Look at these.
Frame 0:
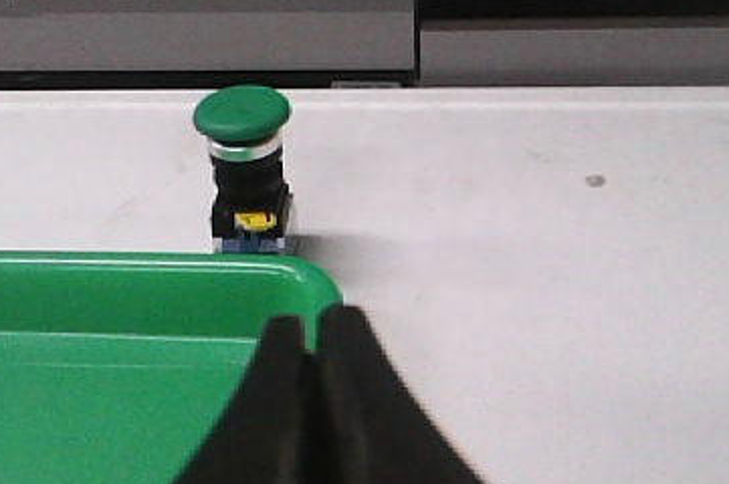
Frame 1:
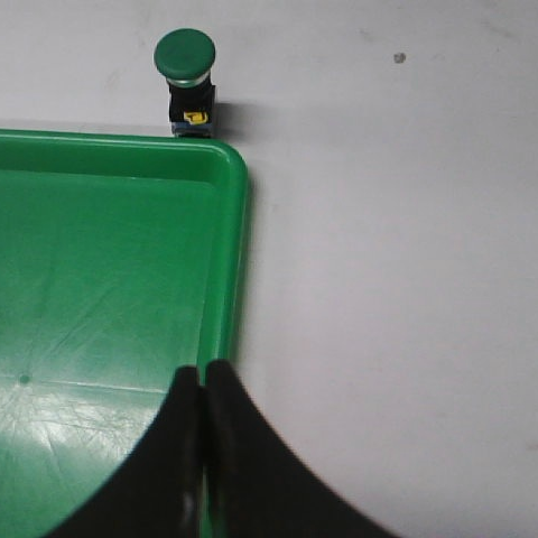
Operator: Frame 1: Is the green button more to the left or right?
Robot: left
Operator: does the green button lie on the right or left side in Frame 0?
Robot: left
